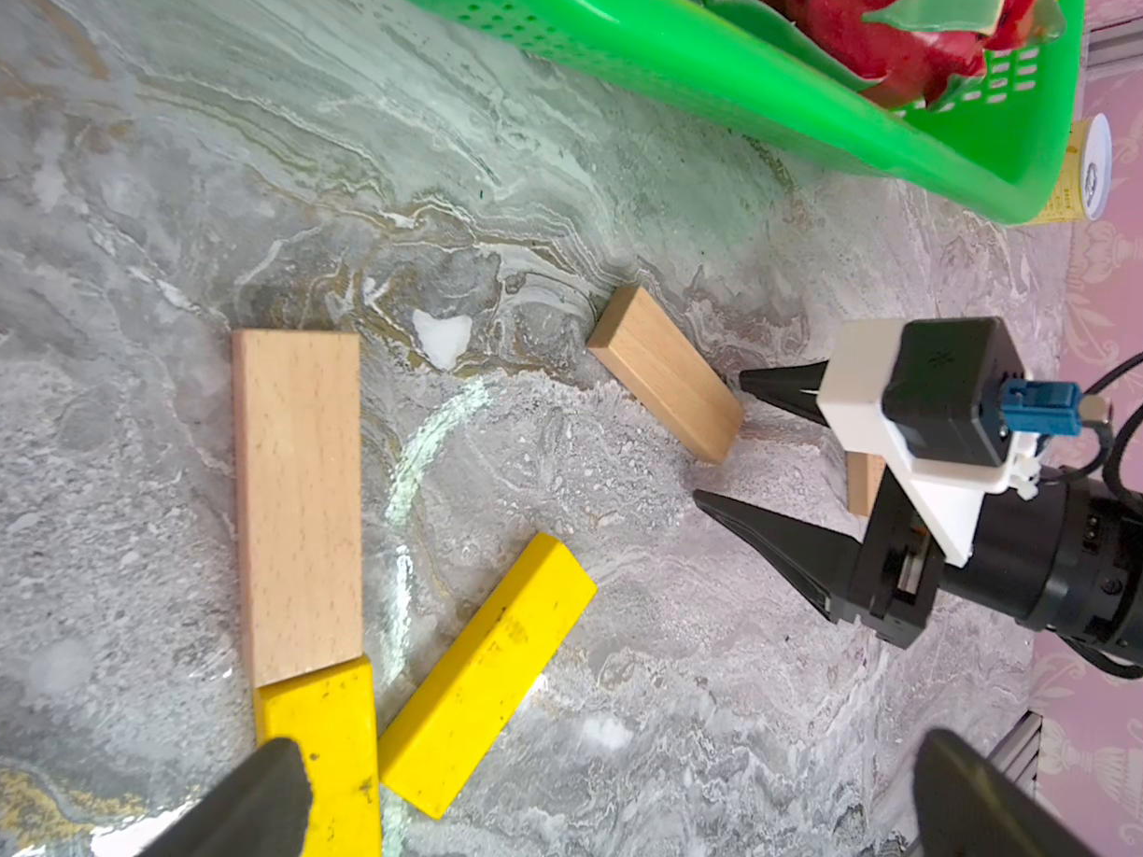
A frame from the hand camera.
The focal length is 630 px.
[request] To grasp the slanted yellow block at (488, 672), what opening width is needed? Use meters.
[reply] About 0.033 meters
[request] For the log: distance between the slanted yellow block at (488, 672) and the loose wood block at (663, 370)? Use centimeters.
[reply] About 12.7 centimeters
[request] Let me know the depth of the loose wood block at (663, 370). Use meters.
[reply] About 0.261 meters
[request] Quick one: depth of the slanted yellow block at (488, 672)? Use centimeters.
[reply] About 21.6 centimeters
